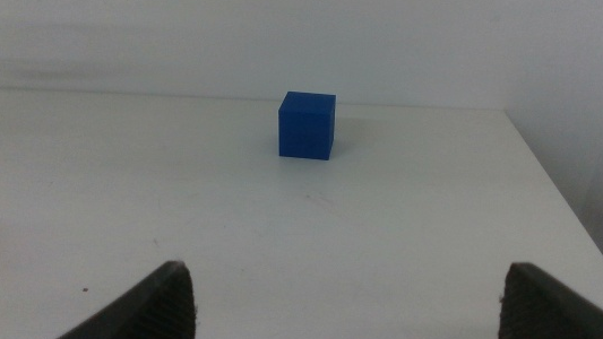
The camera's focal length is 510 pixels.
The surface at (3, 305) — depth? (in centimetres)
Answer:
~33.6 cm
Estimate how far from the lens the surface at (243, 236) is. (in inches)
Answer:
~15.8 in
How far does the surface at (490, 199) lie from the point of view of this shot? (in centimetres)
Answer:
~45.3 cm
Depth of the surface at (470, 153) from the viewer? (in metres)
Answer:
~0.528 m
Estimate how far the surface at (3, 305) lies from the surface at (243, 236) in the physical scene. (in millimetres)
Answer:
~161 mm
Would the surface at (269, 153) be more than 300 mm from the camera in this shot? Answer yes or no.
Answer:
yes
